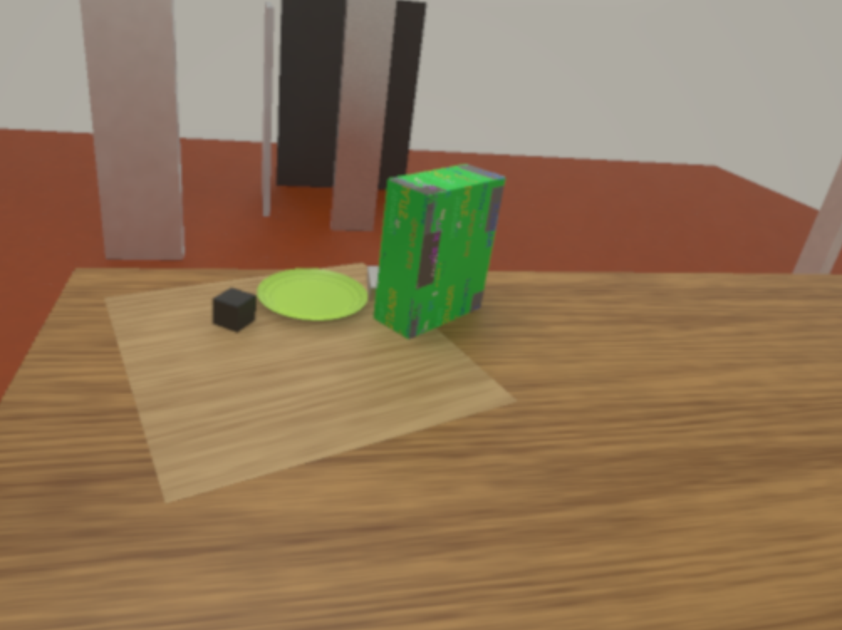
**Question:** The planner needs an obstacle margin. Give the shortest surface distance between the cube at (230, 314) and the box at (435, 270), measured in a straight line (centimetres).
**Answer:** 15.6 cm

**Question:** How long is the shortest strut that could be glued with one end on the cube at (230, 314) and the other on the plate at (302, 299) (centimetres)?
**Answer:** 2.1 cm

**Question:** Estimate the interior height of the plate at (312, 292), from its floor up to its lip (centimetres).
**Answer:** 0.9 cm

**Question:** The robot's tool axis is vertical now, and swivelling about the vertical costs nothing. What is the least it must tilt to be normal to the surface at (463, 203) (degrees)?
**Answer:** 90°

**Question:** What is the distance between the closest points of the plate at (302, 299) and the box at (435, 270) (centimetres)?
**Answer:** 1.8 cm

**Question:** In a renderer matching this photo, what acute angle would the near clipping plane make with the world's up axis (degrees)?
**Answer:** 29°

